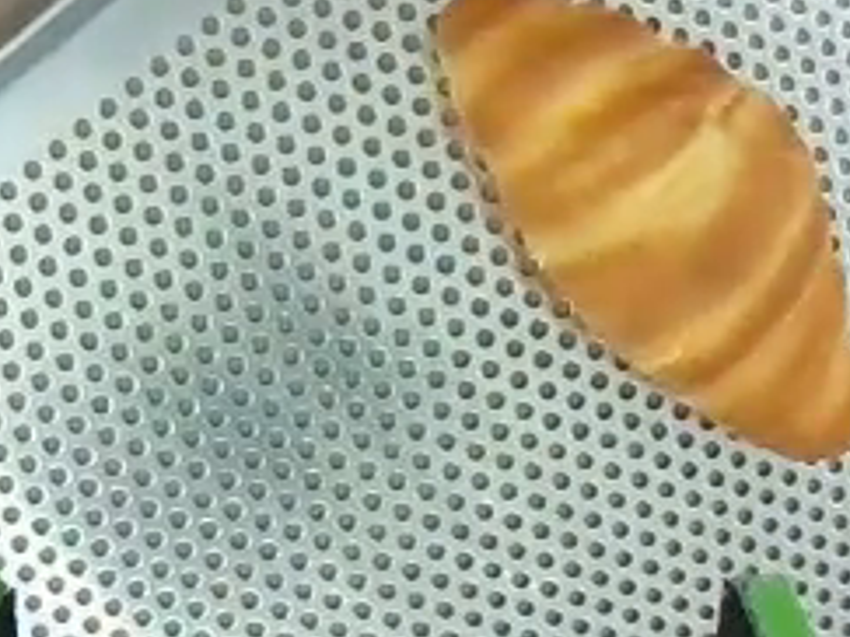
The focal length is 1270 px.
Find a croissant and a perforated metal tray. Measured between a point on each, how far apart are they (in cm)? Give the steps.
Croissant: at (659, 197), depth: about 26.7 cm
Perforated metal tray: at (169, 330), depth: about 30.8 cm
Gap in the image plane: about 11.6 cm
Depth gap = 30.8 - 26.7 = 4.1 cm
Total distance = sqrt(gap in the image plane^2 + depth gap^2) = sqrt(11.6^2 + 4.1^2) = 12.3 cm
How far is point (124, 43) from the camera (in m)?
0.30
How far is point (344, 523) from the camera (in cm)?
31.3
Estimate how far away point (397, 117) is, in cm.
30.8
